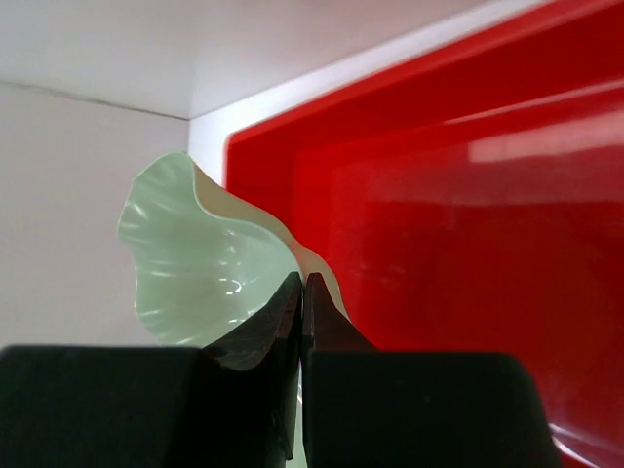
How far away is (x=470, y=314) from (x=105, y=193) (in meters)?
0.680

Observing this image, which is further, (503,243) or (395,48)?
(395,48)

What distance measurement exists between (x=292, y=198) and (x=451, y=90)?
0.848 ft

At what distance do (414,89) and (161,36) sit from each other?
269 mm

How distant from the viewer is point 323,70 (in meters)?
0.427

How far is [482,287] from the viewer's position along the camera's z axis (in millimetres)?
270

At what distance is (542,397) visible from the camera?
0.236m

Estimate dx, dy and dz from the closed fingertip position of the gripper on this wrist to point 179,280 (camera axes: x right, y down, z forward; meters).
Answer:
(-0.073, 0.008, 0.065)

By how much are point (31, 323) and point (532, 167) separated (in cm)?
78.8

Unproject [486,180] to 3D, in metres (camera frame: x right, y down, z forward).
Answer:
(0.117, -0.036, 0.270)

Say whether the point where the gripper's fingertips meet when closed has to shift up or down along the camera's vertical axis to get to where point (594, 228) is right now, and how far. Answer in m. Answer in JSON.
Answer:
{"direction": "up", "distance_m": 0.021}

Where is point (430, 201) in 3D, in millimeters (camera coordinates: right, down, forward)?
(88, -24, 307)

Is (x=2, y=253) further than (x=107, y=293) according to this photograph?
No

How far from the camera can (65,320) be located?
68.8 centimetres

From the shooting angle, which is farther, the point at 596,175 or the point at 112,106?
the point at 112,106

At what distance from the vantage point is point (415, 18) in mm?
301

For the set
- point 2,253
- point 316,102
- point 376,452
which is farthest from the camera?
point 2,253

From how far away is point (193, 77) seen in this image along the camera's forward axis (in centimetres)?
49.6

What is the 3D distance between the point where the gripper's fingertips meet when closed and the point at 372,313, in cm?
22.0

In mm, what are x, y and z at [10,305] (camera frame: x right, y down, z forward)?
(-524, 125, 638)

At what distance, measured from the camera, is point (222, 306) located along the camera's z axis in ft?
0.695

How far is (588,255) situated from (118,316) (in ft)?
2.529

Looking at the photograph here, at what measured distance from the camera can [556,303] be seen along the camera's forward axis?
0.758 feet

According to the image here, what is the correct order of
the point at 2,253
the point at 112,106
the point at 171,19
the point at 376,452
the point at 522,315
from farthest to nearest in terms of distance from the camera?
the point at 112,106
the point at 2,253
the point at 171,19
the point at 522,315
the point at 376,452

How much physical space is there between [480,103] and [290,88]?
28.2 cm

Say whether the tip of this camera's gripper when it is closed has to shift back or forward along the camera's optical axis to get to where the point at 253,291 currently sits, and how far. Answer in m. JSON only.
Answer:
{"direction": "forward", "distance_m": 0.053}

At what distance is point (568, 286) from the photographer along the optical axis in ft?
0.742
